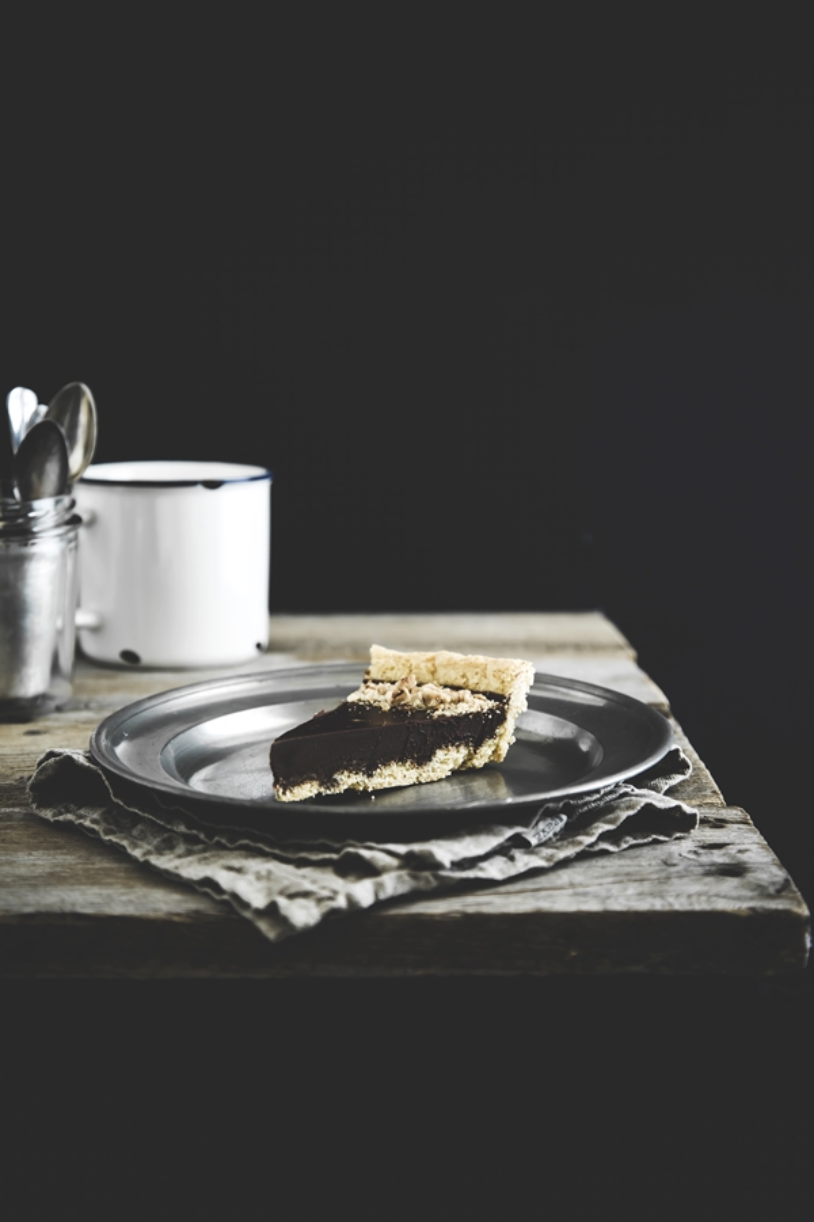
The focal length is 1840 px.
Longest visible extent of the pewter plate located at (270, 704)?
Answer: 23.4 centimetres.
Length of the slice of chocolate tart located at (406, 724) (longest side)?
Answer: 11.0 centimetres.
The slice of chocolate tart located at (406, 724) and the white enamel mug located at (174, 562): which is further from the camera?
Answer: The white enamel mug.
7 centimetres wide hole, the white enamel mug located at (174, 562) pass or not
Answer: No.
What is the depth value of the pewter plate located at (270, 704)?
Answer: 80.8 centimetres.
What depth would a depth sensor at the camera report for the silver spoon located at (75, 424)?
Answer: 88.9 centimetres.
